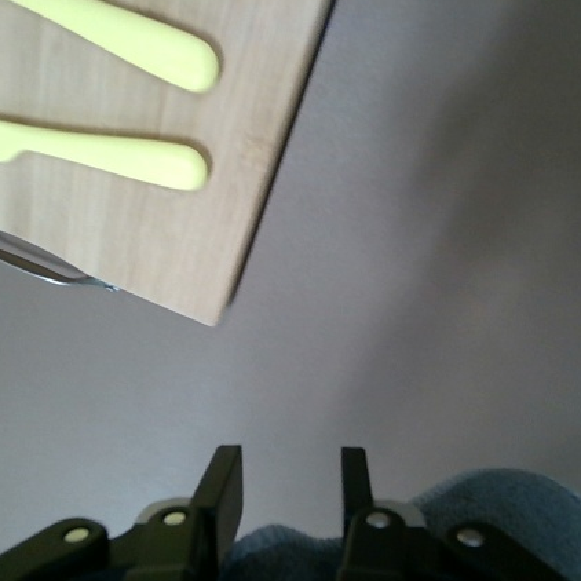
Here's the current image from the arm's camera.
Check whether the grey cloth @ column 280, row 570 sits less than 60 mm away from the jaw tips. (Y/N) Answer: Y
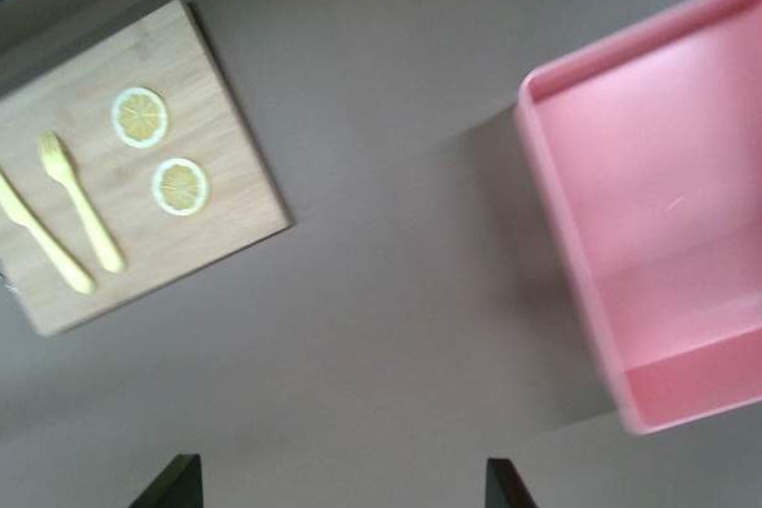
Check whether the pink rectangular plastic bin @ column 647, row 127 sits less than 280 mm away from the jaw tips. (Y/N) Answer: N
